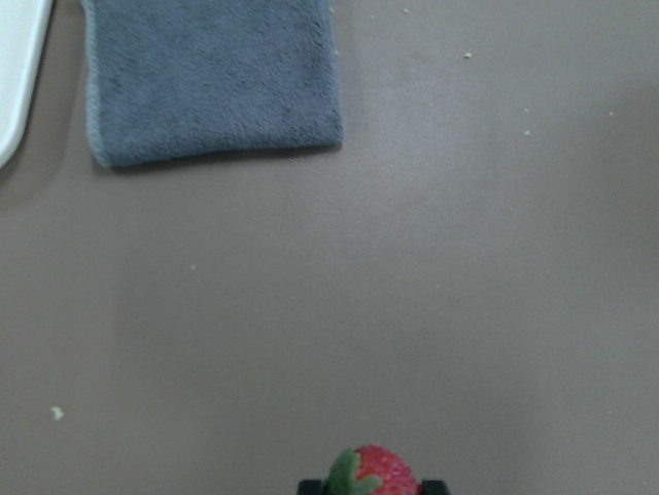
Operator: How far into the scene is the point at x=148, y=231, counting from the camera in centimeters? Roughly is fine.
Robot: 23 cm
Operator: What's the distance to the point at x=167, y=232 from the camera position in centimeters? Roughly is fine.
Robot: 23 cm
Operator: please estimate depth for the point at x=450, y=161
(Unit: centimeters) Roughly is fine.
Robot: 24 cm
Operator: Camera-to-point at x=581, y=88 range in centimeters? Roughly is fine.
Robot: 25 cm
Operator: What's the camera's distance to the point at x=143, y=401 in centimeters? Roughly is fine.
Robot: 21 cm
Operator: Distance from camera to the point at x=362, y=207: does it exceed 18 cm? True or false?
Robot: True
